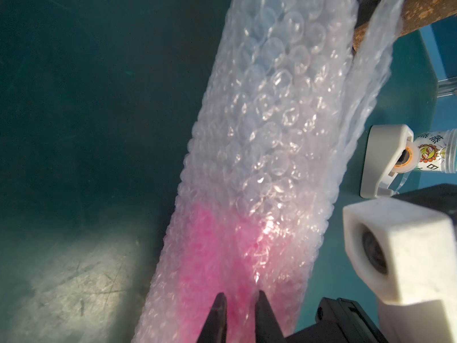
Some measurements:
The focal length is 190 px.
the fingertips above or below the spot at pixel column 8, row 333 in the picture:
above
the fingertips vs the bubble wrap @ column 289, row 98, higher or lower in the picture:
lower
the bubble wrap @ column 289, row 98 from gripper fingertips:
8.3 cm
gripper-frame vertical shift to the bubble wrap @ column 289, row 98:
7.9 cm up
